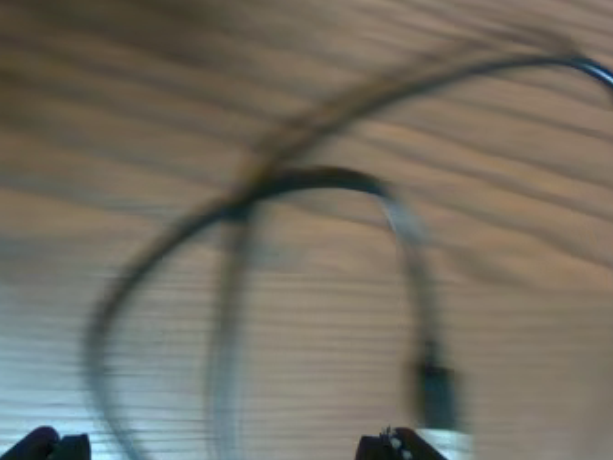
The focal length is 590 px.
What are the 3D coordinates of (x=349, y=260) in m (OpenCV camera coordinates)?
(0.014, 0.010, 0.206)

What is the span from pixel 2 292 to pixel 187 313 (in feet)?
0.180

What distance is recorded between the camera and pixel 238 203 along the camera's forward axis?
0.187 m

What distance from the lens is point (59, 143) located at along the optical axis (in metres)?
0.162

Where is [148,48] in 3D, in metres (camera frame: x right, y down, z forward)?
(-0.047, -0.053, 0.171)

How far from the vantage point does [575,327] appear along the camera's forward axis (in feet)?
0.830

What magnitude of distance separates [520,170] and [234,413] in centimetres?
13.8

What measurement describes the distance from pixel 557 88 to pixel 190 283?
0.515ft

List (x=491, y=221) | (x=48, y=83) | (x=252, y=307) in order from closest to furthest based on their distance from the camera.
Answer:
1. (x=48, y=83)
2. (x=252, y=307)
3. (x=491, y=221)

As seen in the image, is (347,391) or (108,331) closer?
(108,331)

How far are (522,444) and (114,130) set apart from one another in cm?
19.9

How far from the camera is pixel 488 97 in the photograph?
0.737ft

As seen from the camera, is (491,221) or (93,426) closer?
(93,426)

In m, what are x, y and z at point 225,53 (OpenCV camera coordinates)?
(-0.025, -0.054, 0.181)

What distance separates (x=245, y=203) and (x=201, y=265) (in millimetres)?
24

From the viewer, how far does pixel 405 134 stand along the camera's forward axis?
211 mm

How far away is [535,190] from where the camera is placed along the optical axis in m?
0.238

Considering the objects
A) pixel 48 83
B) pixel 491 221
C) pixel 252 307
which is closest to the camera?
pixel 48 83

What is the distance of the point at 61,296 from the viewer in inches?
6.51

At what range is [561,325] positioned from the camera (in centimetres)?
25.0

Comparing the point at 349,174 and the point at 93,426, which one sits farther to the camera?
the point at 349,174

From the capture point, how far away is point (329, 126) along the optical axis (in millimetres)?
199
